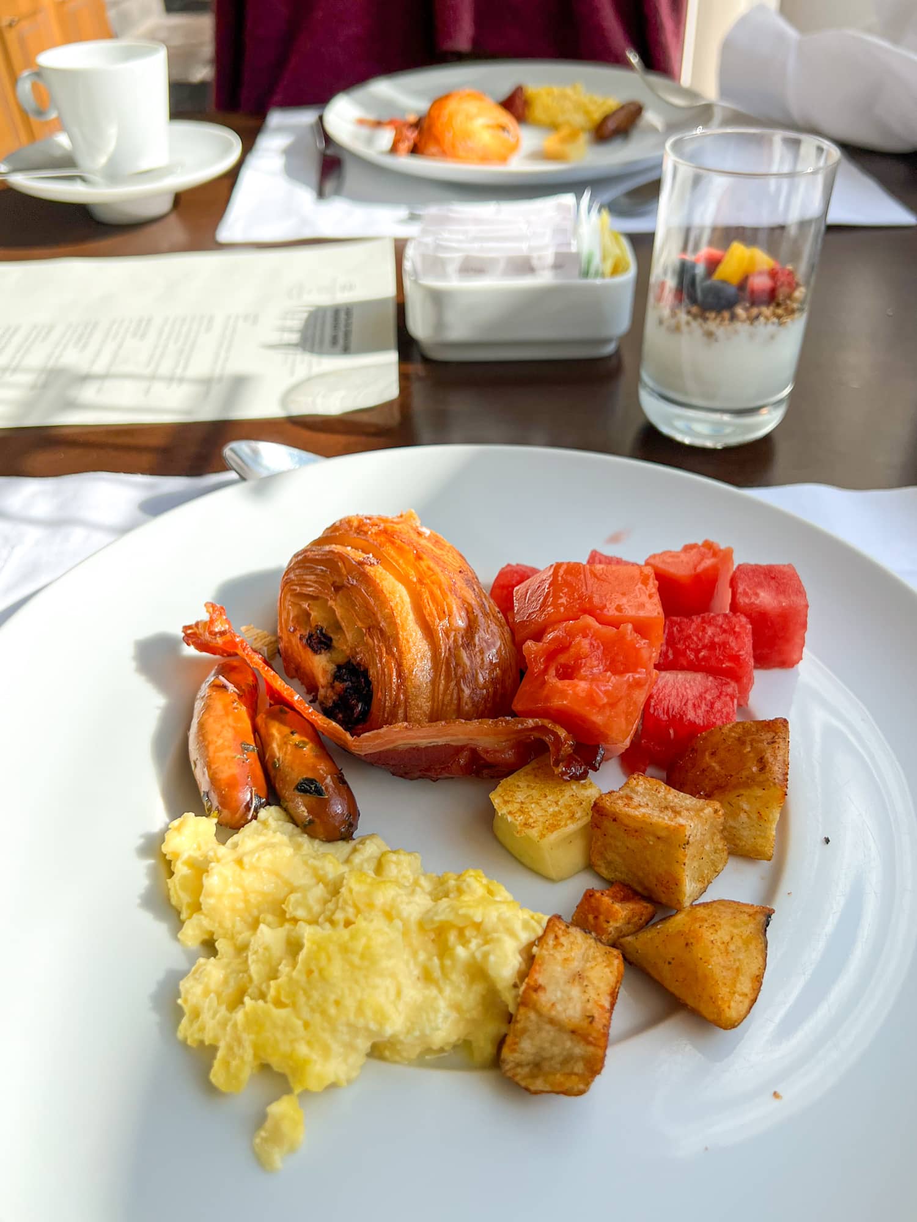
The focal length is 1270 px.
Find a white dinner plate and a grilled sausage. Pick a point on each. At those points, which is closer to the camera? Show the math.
White dinner plate: at (532, 137), depth ≈ 85.4 cm
Grilled sausage: at (227, 744), depth ≈ 39.4 cm
Comparison: 39.4 < 85.4
Closer: grilled sausage
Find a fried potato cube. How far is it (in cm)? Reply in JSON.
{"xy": [562, 1013], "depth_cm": 32.9}
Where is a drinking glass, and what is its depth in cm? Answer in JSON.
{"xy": [732, 281], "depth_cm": 52.1}
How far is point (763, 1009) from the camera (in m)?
0.343
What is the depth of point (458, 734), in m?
0.402
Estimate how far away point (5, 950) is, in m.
0.341
